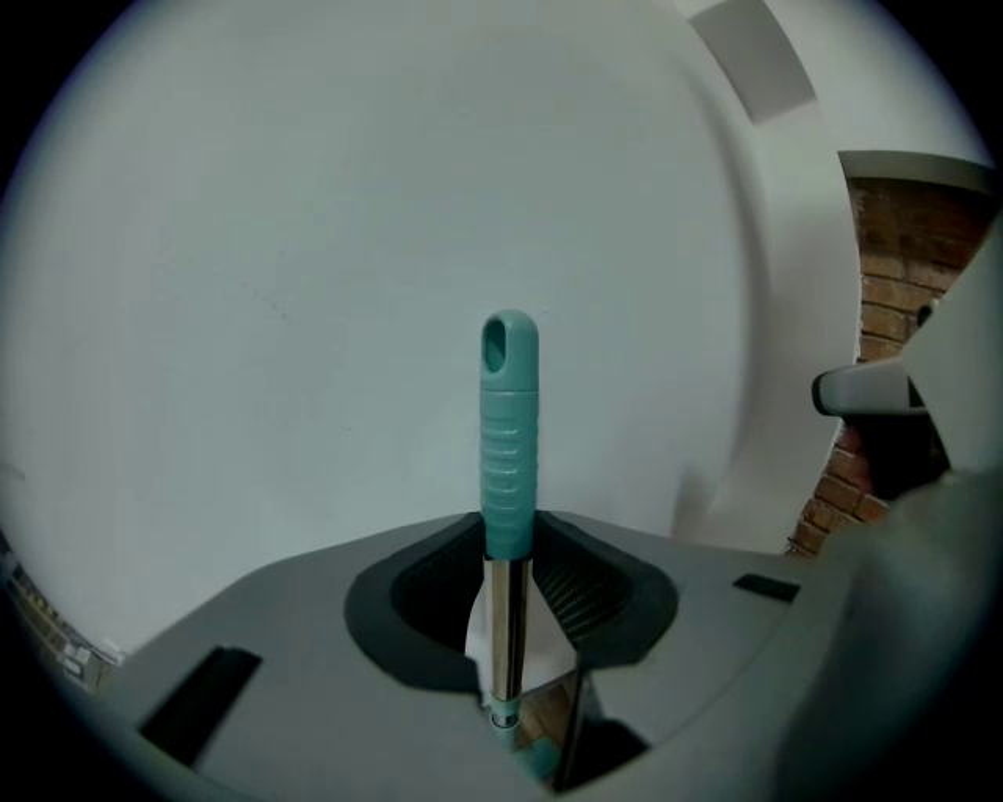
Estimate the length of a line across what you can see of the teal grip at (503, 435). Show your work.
True span: about 2.1 cm
Opposite edges: (481, 435), (536, 435)
Apparent span = 536 - 481 = 55 px
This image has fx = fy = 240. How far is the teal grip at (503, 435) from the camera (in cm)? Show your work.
Distance = focal length * true span / apparent span = 240 * 2.1 / 55 = 9.2 cm
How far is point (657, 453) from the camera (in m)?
0.147
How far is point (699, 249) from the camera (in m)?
0.120
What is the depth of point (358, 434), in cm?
7.7
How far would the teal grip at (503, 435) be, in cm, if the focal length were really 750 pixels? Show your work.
Distance = focal length * true span / apparent span = 750 * 2.1 / 55 = 28.6 cm
